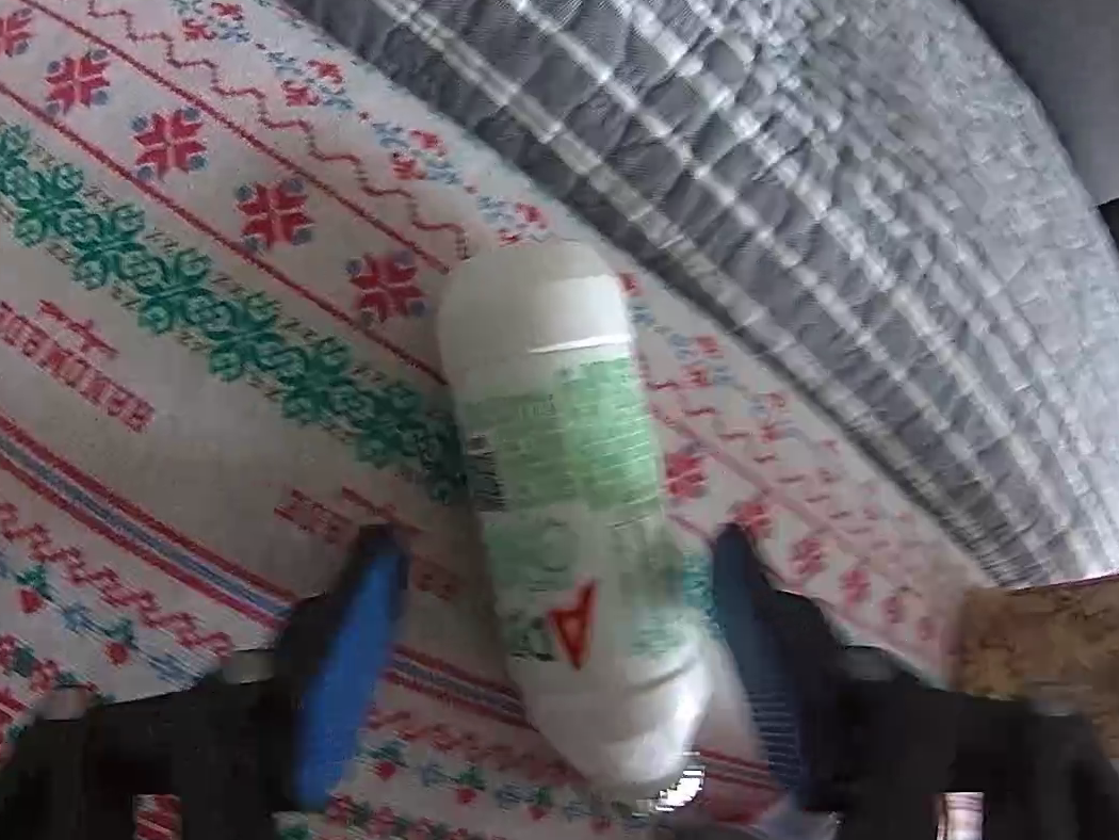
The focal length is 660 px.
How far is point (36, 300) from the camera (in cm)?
9.7
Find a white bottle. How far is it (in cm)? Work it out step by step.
Location: (571, 505)
Opposite edges: (484, 546), (666, 504)
Size in the image = √((666 − 484)² + (546 − 504)²) = 187 px
Physical size ≈ 3.5 cm
Depth = focal length × physical size / size in the image = 660 × 3.5 / 187 = 12.4 cm
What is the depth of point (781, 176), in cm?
19.0
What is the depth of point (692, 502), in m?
0.172
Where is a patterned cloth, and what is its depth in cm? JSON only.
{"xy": [49, 313], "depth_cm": 9.9}
